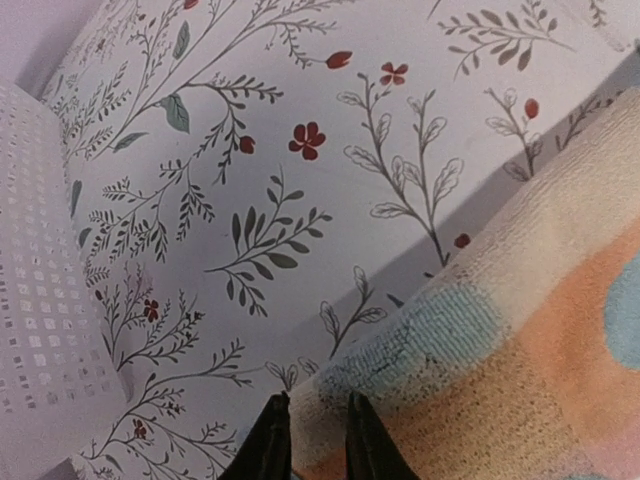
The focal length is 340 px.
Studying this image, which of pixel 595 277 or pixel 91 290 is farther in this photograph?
pixel 91 290

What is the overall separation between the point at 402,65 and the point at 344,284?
0.090m

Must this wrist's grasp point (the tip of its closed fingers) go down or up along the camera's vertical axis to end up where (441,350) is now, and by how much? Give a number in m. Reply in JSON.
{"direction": "up", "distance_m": 0.018}

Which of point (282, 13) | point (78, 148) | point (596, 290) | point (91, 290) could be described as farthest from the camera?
point (78, 148)

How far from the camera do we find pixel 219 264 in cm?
15.5

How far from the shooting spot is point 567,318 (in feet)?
0.274

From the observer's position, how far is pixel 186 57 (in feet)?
0.582

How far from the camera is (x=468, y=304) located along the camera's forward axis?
3.47 inches

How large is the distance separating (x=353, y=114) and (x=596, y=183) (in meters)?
0.093

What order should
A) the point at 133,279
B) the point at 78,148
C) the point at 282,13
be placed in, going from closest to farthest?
the point at 282,13 → the point at 133,279 → the point at 78,148

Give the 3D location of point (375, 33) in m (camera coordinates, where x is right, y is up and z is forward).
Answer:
(0.025, 0.087, 0.128)

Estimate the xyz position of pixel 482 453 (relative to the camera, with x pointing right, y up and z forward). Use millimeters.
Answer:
(55, -73, 89)

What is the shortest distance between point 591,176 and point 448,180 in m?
0.051

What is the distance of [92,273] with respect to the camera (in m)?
0.208

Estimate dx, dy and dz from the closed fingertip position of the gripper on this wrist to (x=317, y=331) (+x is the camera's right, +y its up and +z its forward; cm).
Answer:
(0.0, 1.4, 3.9)

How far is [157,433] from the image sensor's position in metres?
0.174

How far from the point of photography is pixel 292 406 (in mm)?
103

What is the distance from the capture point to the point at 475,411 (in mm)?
90

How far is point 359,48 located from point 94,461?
1.215ft

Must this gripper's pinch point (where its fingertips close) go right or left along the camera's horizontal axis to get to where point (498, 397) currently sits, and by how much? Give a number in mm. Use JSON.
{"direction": "right", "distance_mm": 56}

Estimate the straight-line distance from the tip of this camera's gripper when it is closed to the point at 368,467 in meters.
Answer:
0.036

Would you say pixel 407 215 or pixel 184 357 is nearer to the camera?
pixel 407 215

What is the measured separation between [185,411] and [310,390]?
0.105 meters

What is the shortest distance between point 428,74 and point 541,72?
4.5cm

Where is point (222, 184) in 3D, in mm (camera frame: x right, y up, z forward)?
(-45, 24, 157)

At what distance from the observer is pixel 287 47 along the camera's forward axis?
146 mm
